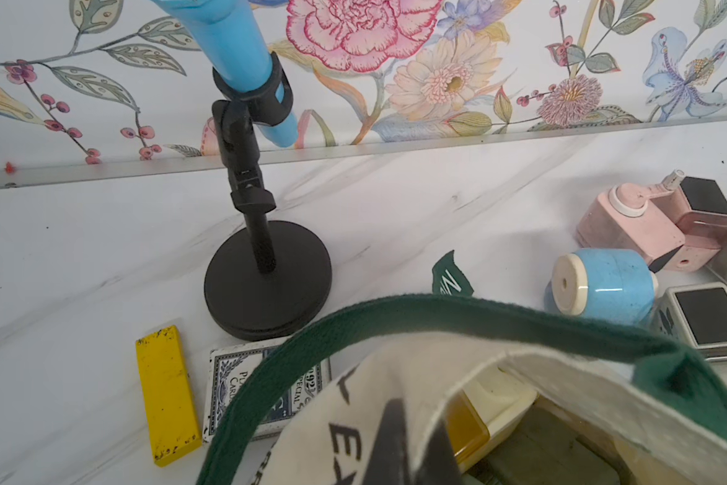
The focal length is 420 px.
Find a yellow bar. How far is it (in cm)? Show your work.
Position in the image: (174, 431)
Edges: (154, 333), (179, 457)
Apparent size = √((179 − 154)² + (457 − 333)²) = 126 px
Physical size ≈ 9.1 cm
Distance from the camera = focal length × physical size ÷ apparent size = 420 × 9.1 ÷ 126 = 30.3 cm
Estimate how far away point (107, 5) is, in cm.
36.6
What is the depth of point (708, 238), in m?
0.399
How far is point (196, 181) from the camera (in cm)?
45.0
